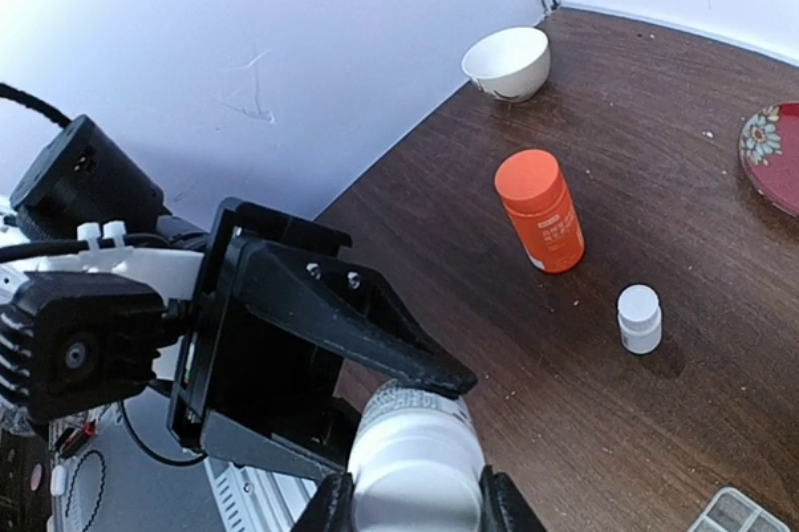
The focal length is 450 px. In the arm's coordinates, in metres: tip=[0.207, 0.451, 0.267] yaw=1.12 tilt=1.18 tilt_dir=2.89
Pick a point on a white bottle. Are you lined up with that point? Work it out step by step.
White bottle: pixel (417, 455)
Spot straight below the gripper: (417, 493)
Offset right in the picture ≈ 0.007 m
Offset up in the picture ≈ 0.006 m
Picture right, in the arm's axes = (cos(yaw), sin(yaw)) = (cos(1.12), sin(1.12)) = (0.436, 0.900)
Picture up, in the arm's axes = (-sin(yaw), cos(yaw)) = (-0.900, 0.436)
Move = offset right * picture right + offset up * picture up = 0.007 * (0.436, 0.900) + 0.006 * (-0.900, 0.436) = (-0.002, 0.009) m
Target = tip + move = (0.207, 0.451) + (-0.002, 0.009) = (0.205, 0.460) m
Distance to move = sqrt((-0.002)^2 + 0.009^2) = 0.009 m
Lined up (within 0.02 m)? 0.009 < 0.02, so yes
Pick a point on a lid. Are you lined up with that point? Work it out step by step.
Lid: pixel (528, 179)
Spot straight below the gripper: (417, 493)
Offset right in the picture ≈ 0.031 m
Offset up in the picture ≈ 0.237 m
Picture right, in the arm's axes = (cos(yaw), sin(yaw)) = (cos(1.12), sin(1.12)) = (0.436, 0.900)
Picture up, in the arm's axes = (-sin(yaw), cos(yaw)) = (-0.900, 0.436)
Move = offset right * picture right + offset up * picture up = 0.031 * (0.436, 0.900) + 0.237 * (-0.900, 0.436) = (-0.200, 0.131) m
Target = tip + move = (0.207, 0.451) + (-0.200, 0.131) = (0.007, 0.582) m
Distance to move = sqrt((-0.200)^2 + 0.131^2) = 0.239 m
Lined up (within 0.02 m)? 0.239 >= 0.02, so no
